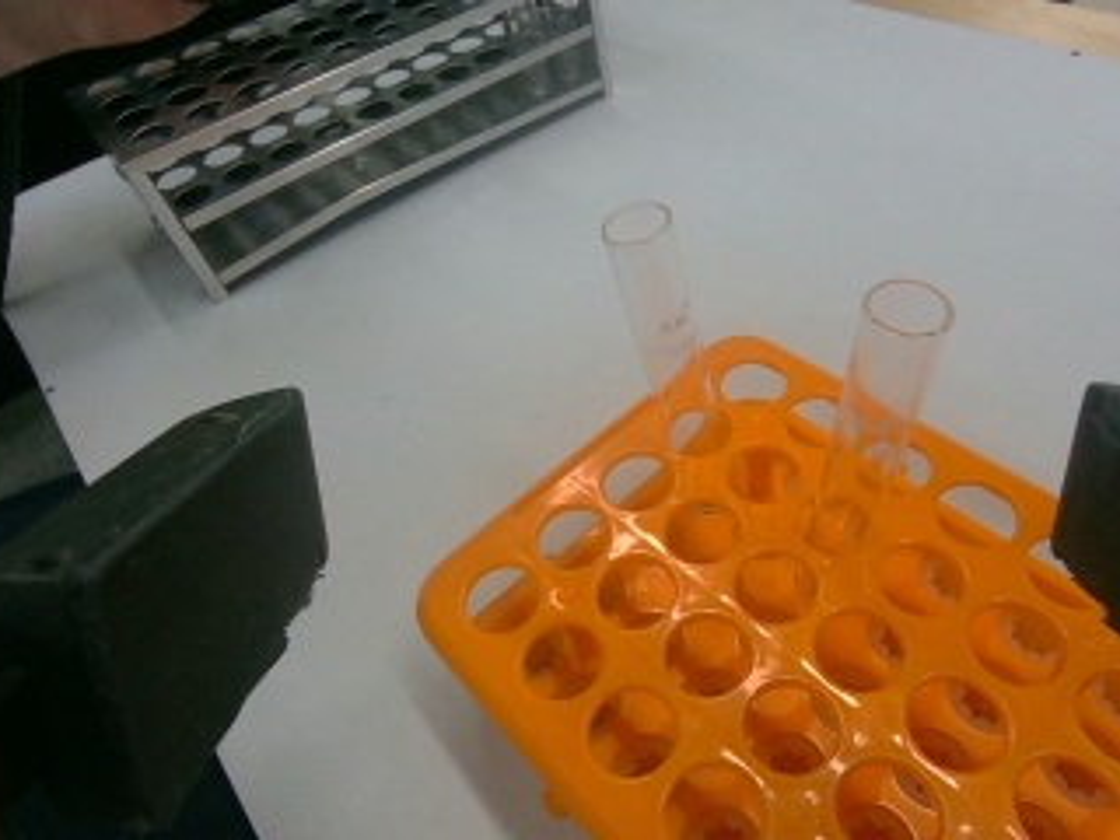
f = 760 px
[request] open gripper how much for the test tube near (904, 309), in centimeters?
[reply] 1.4 cm
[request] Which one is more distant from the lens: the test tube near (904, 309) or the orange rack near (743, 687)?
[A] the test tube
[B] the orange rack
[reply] [B]
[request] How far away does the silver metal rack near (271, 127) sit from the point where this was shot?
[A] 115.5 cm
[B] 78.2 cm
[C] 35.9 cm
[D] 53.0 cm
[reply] [C]
